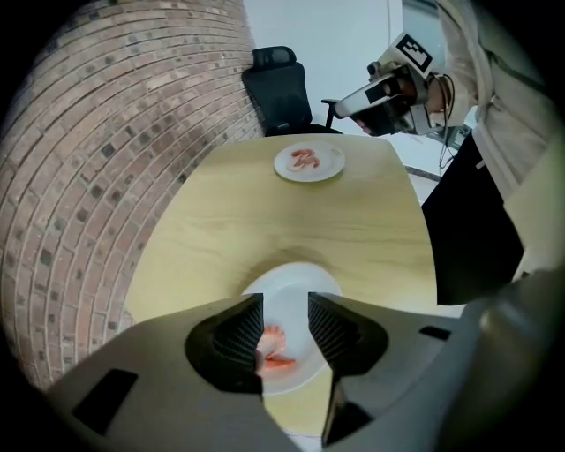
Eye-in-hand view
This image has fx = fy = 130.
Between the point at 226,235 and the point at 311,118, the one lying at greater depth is the point at 311,118.
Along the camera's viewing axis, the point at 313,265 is 16 centimetres out.
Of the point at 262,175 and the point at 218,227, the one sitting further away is the point at 262,175.
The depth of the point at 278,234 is 20 centimetres.
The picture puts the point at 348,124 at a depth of 102 centimetres.
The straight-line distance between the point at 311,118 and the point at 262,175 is 113 centimetres.
